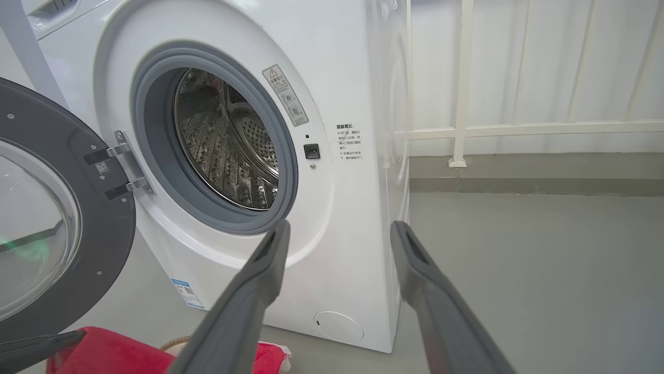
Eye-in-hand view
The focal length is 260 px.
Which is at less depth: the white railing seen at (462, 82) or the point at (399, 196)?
the point at (399, 196)
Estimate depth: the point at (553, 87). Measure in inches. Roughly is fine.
35 inches
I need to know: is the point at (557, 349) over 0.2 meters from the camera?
yes
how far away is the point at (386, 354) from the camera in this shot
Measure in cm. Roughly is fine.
50 centimeters
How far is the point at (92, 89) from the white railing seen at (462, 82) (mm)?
1023 millimeters
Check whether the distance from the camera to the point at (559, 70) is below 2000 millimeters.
yes
